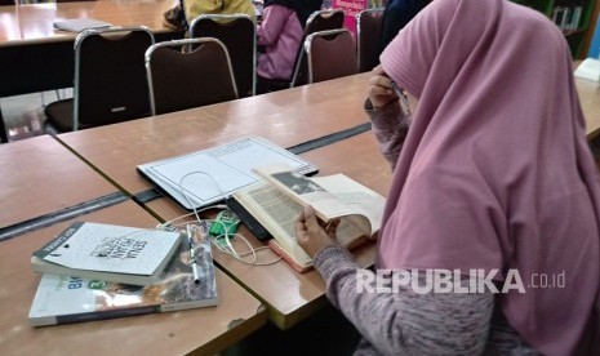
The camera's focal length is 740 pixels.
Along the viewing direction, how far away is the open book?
49.2 inches
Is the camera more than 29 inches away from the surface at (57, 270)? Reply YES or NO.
YES
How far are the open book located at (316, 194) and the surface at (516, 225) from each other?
14.8 inches
